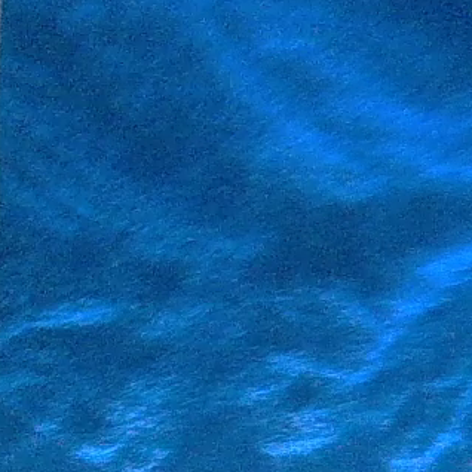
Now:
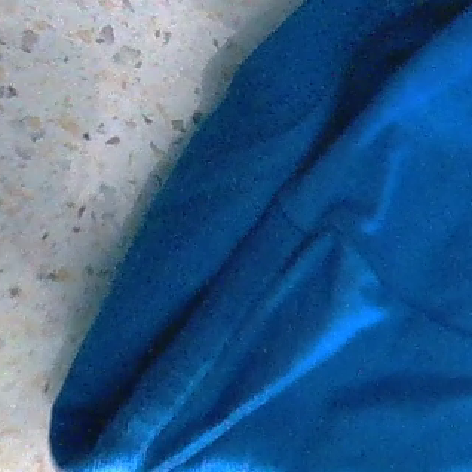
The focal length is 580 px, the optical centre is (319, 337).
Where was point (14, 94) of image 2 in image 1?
out of view
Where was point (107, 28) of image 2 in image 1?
out of view
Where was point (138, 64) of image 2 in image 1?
out of view
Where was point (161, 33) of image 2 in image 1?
out of view
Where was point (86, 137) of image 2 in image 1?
out of view
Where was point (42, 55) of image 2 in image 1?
out of view
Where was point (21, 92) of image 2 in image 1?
out of view
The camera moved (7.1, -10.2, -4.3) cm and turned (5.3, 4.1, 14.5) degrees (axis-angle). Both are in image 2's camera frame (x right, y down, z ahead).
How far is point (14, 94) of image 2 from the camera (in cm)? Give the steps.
In image 1: out of view, so can't triangulate
Estimated depth ≈ 11.4 cm
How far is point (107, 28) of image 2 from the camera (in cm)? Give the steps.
In image 1: out of view, so can't triangulate
Estimated depth ≈ 11.7 cm
